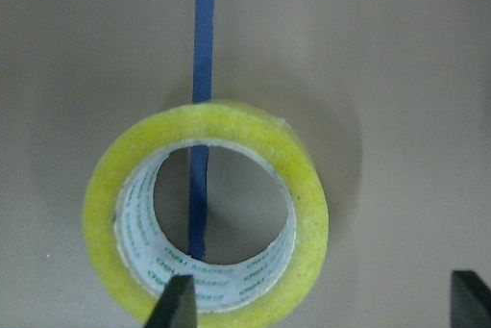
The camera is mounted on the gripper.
Tell me the horizontal and vertical moves to align the end effector with the tape near x=243, y=297. Roughly is fine.

Left: 3 centimeters / down: 3 centimeters

Estimate how far from the lens the tape near x=243, y=297 is. Roughly is fine.

21 centimeters

